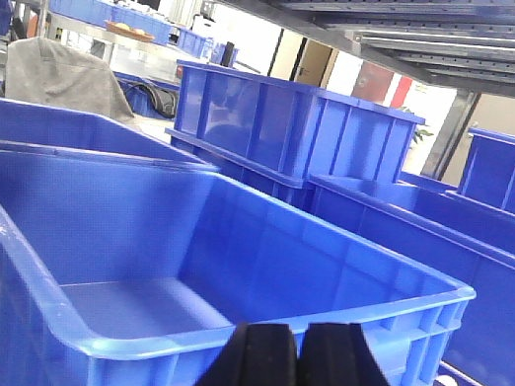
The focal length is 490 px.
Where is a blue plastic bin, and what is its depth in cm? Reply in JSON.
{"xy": [296, 128], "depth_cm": 82.2}
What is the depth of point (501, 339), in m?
0.597
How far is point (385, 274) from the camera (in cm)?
45.4
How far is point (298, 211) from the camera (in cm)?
54.8
